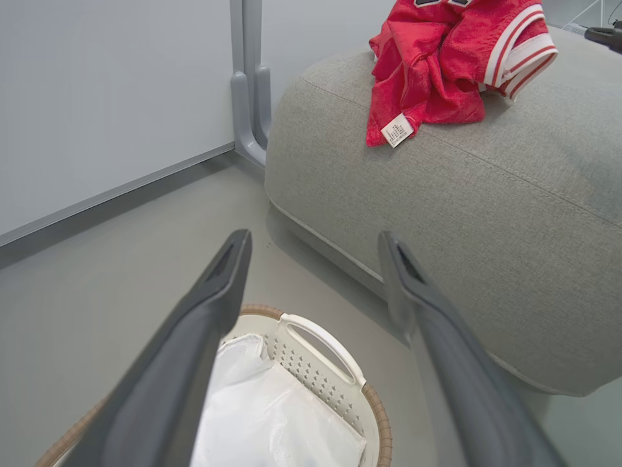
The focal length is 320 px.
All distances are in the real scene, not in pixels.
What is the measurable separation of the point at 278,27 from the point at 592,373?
0.82 meters

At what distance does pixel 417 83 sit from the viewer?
34.4cm

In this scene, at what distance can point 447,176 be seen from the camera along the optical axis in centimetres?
35.9

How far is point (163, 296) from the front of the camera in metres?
0.54

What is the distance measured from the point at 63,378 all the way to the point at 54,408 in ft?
0.14

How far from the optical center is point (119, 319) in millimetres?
495

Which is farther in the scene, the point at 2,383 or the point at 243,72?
the point at 243,72

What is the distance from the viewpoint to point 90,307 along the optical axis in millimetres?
502

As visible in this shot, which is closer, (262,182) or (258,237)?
(258,237)

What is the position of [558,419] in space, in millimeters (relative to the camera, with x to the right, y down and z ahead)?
(390, 291, 462)

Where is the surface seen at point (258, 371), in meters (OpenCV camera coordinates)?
(-0.070, 0.188, 0.418)

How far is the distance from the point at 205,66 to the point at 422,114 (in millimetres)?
463

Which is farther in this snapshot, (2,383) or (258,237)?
(258,237)

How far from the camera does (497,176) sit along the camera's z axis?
0.34 meters

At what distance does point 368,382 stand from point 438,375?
45.6cm

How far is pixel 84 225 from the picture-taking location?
0.62 meters

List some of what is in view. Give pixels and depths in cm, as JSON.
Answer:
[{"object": "pale wall panel", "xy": [52, 97], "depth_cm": 45.7}]

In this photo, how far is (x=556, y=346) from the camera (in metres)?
0.34
